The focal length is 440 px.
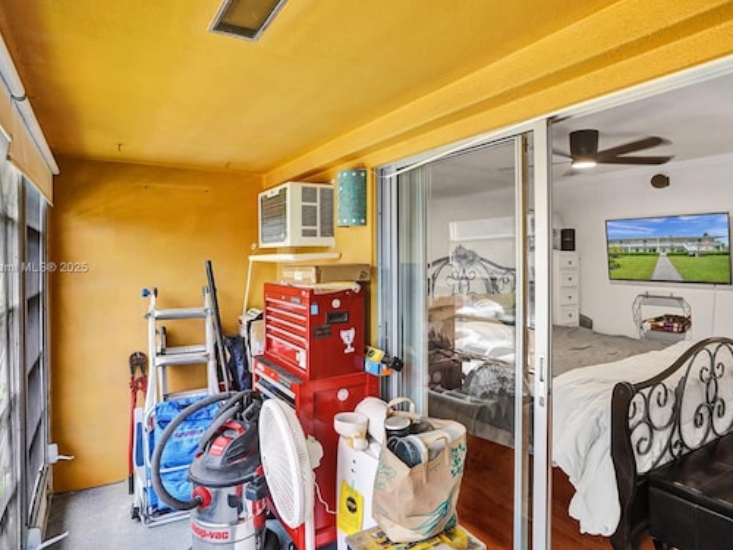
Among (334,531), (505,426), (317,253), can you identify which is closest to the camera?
(505,426)

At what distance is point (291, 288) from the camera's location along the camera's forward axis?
2448 mm

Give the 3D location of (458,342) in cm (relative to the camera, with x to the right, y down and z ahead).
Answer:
(47, 34, 223)

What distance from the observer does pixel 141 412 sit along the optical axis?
288 cm

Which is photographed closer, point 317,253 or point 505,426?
point 505,426

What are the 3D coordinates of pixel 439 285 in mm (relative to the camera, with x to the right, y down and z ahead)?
(381, 53, 2288)

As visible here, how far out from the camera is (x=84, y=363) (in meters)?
3.08

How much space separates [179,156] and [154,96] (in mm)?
1187

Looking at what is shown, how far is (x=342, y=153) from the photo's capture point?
2.52m

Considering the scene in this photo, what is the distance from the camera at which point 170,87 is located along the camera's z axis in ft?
5.81

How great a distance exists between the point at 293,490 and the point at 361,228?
58.5 inches

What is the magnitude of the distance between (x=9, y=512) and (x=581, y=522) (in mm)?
2603

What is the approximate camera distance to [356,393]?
2.41 meters

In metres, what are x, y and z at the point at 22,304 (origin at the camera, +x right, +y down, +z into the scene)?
(-1.57, 0.13, 2.02)

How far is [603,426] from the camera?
2265 millimetres

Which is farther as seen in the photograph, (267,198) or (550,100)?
(267,198)

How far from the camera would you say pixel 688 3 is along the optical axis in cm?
106

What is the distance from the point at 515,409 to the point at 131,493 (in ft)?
8.68

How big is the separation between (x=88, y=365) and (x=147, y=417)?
2.54 feet

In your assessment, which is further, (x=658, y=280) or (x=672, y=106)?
(x=658, y=280)

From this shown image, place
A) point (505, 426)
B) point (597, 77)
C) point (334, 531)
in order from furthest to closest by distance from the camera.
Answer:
1. point (334, 531)
2. point (505, 426)
3. point (597, 77)

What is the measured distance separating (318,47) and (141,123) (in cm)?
130

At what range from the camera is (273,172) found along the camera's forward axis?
3489mm
